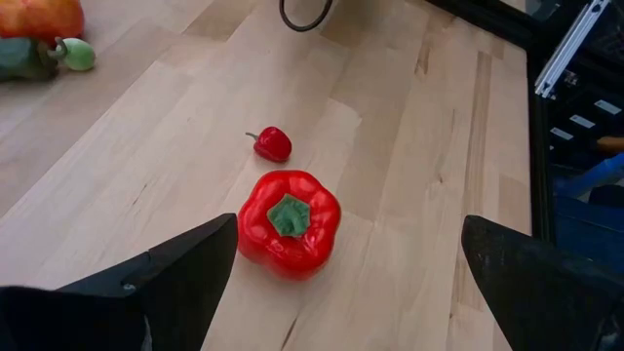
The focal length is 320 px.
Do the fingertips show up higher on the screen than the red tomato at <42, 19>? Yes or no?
no
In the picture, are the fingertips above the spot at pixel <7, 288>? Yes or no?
yes
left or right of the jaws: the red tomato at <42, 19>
left
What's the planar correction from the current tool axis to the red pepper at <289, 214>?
0.028 m left and 0.040 m down
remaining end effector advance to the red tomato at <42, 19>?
0.214 m
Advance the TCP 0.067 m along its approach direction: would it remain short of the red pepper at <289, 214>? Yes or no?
yes
